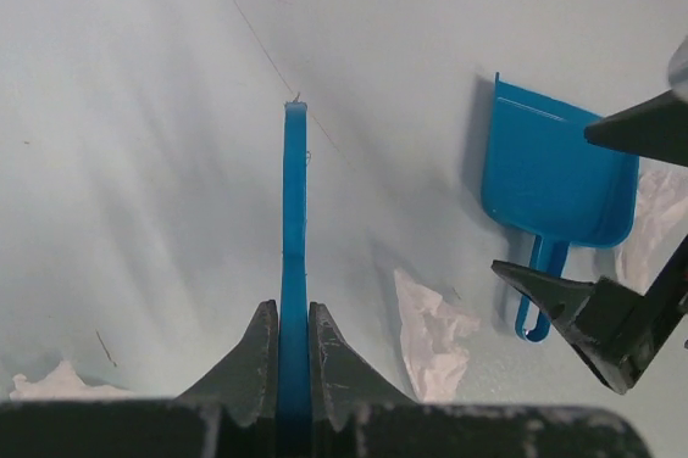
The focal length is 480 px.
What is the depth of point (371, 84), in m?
0.347
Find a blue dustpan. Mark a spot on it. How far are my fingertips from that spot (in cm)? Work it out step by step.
Where the fingertips would meet: pixel (295, 307), depth: about 14.9 cm
Blue dustpan: pixel (556, 186), depth: about 35.7 cm
Ahead = object depth - fingertip depth = 35.7 - 14.9 = 20.8 cm
Right of the fingertips: about 19.4 cm
Down from the fingertips: about -6.6 cm
Straight-line distance = sqrt(ahead^2 + right^2 + down^2) = sqrt(20.8^2 + 19.4^2 + (-6.6)^2) = 29.2 cm
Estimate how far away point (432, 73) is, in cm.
35.4
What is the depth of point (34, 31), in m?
0.317
